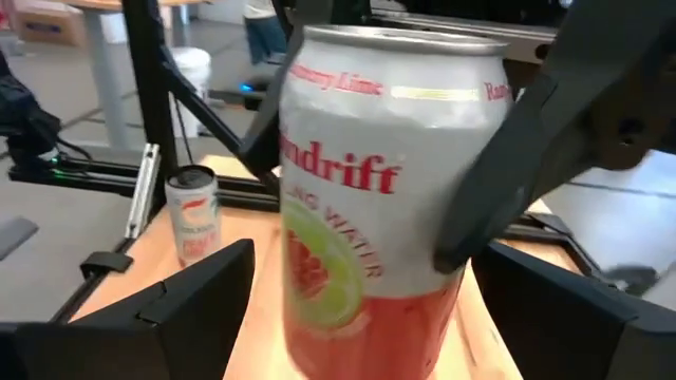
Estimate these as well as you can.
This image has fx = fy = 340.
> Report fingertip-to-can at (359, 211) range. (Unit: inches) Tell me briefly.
Distance is 1.2 inches.
